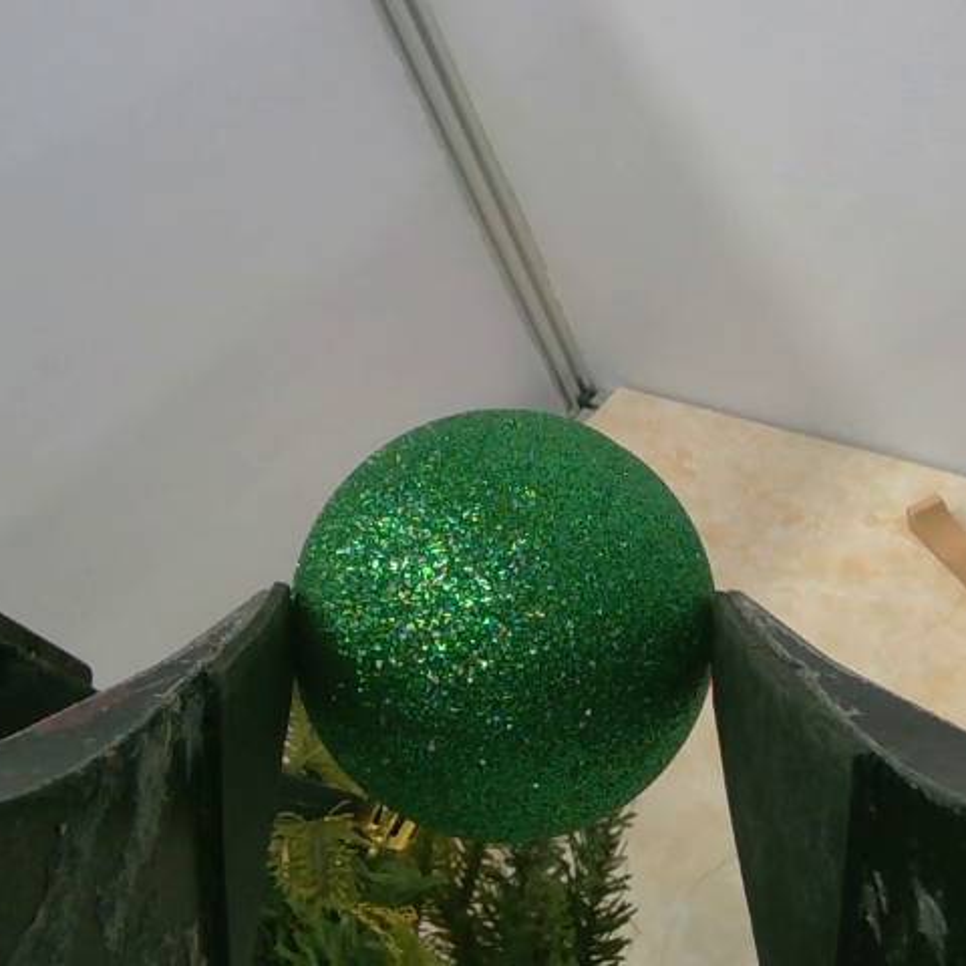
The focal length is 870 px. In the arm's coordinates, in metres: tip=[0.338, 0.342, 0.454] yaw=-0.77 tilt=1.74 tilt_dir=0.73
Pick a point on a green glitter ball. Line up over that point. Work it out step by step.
Green glitter ball: at (504, 584)
Spot straight below the gripper: (508, 608)
Offset right in the image ≈ 0.007 m
Offset up in the image ≈ -0.014 m (measured in the arm's xy plane; from this camera angle, the point appears above the landing spot)
Image right, in the arm's axes = (cos(yaw), sin(yaw)) = (cos(-0.77), sin(-0.77)) = (0.718, -0.696)
Image up, in the arm's axes = (-sin(yaw), cos(yaw)) = (0.696, 0.718)
Move = offset right × image right + offset up × image up = 0.007 × (0.718, -0.696) + (-0.014) × (0.696, 0.718) = (-0.005, -0.015) m
Target = tip + move = (0.338, 0.342) + (-0.005, -0.015) = (0.333, 0.327) m
Distance to move = √((-0.005)² + (-0.015)²) = 0.016 m
Lined up to begin with (within 0.02 m)? 0.016 < 0.02, so yes
